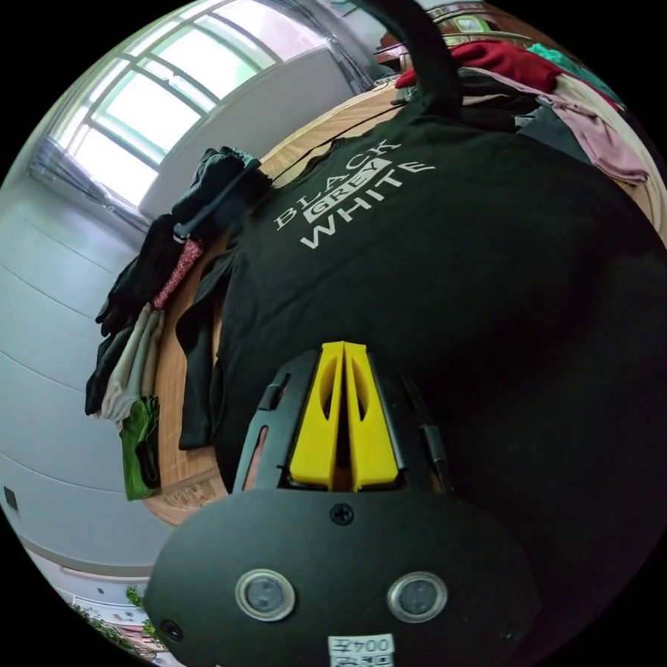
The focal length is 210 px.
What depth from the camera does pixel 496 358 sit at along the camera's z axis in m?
0.139

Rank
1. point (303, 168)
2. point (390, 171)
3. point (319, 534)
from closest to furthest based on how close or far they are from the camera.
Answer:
point (319, 534), point (390, 171), point (303, 168)

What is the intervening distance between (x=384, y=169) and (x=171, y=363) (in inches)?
29.46

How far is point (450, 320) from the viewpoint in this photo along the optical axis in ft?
0.555

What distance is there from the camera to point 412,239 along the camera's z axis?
0.226 meters

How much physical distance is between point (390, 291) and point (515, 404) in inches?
6.24

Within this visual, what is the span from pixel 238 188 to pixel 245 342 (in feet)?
2.169

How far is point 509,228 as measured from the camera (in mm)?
161

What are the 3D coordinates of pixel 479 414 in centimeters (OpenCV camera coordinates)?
(11.5, 6.2, 13.4)

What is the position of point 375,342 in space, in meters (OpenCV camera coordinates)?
(0.041, 0.009, 0.200)

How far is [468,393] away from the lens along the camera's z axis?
14.4 centimetres

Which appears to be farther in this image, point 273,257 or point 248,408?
point 273,257

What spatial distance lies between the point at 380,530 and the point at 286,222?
19.90 inches

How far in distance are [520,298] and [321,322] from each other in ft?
0.681

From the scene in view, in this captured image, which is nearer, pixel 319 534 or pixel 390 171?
pixel 319 534

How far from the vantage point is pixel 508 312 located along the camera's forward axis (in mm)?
142

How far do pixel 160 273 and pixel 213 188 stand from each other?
41.7 centimetres

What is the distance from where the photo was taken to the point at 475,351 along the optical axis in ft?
0.492

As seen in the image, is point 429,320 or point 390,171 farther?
point 390,171

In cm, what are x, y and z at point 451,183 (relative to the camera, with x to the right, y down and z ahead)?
(16.3, -21.7, 22.9)

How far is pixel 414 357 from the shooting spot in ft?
0.574

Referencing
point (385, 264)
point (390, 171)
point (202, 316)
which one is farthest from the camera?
point (202, 316)

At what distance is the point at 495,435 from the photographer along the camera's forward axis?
12.1 centimetres
